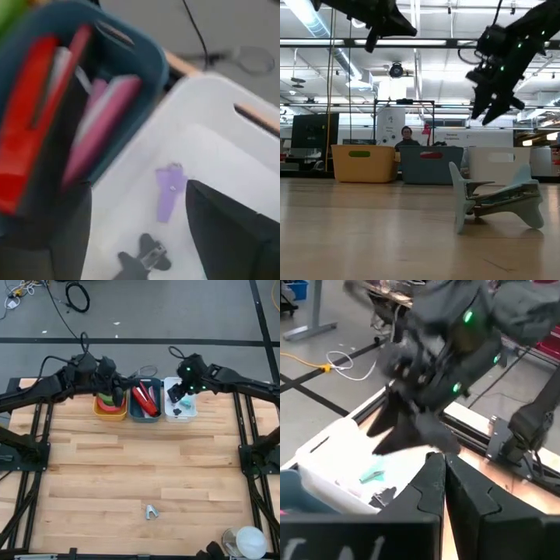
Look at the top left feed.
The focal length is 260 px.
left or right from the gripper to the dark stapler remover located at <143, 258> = right
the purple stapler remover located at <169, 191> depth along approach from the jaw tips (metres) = 0.12
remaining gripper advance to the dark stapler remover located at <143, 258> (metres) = 0.09
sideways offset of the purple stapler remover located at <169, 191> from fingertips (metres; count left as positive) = -0.04
